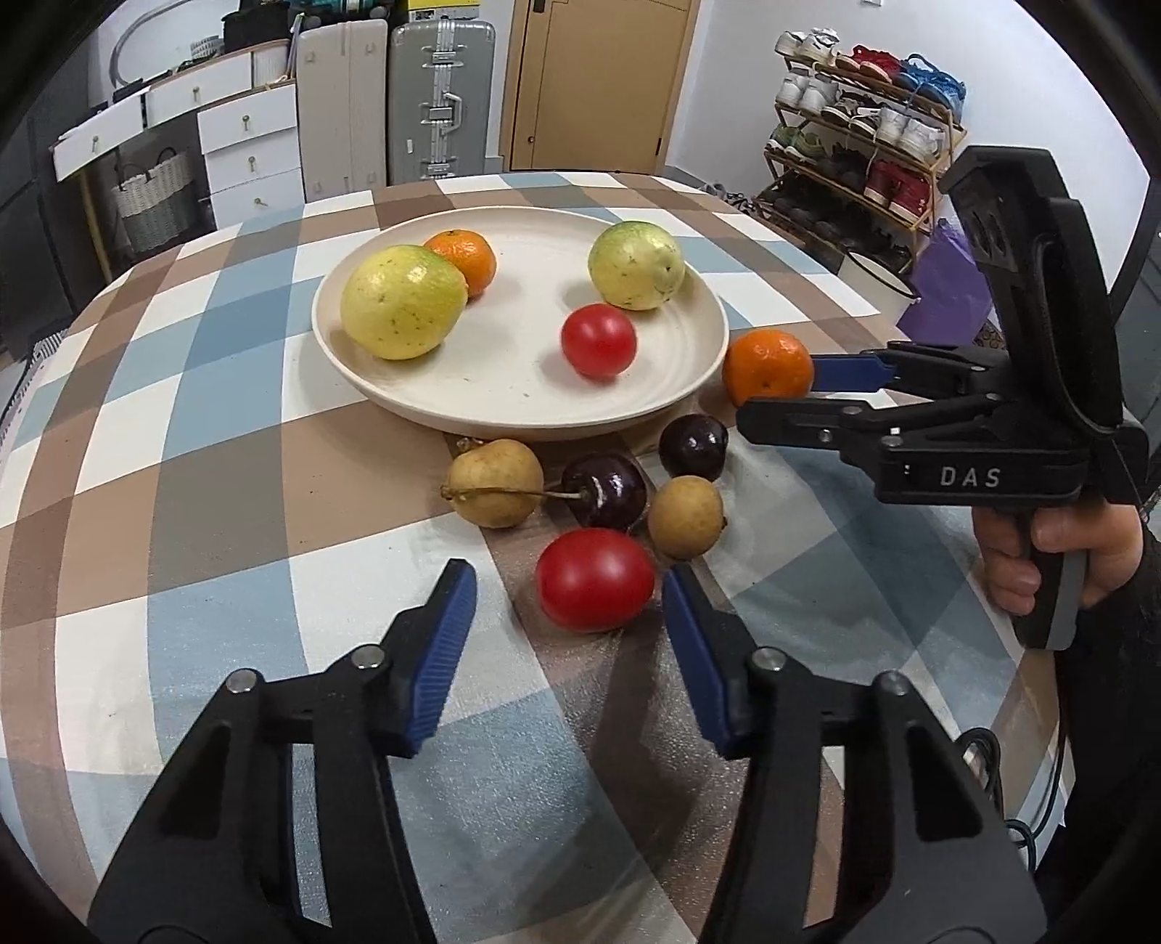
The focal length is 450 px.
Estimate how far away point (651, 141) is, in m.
2.526
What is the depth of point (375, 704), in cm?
6.6
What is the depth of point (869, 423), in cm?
14.1
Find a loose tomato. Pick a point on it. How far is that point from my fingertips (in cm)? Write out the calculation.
Where the fingertips would meet: pixel (567, 573), depth ≈ 13.1 cm
Loose tomato: pixel (596, 579), depth ≈ 13.1 cm
Forward = object depth - fingertip depth = 13.1 - 13.1 = 0.0 cm
Right of the fingertips ≈ 0.9 cm
Down from the fingertips ≈ 0.2 cm
Distance = sqrt(forward^2 + right^2 + down^2) = sqrt(0.0^2 + 0.9^2 + 0.2^2) = 0.9 cm
